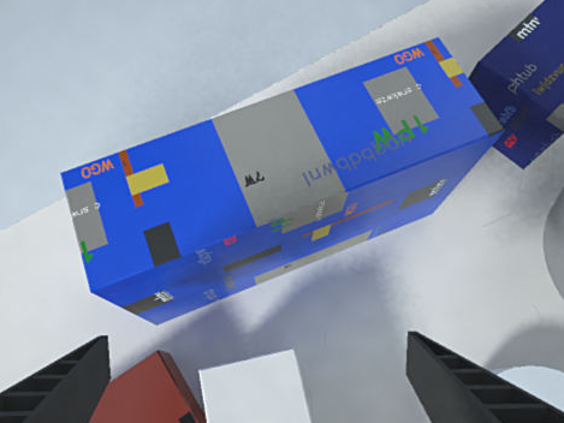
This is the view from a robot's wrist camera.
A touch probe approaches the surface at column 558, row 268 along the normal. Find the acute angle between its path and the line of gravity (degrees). 76 degrees.
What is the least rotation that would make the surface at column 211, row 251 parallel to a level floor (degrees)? 89 degrees.
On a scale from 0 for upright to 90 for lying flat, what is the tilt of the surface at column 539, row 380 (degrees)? 90 degrees.
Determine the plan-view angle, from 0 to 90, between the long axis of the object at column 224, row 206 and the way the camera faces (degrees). 67 degrees.
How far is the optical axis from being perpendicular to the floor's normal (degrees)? 69 degrees.
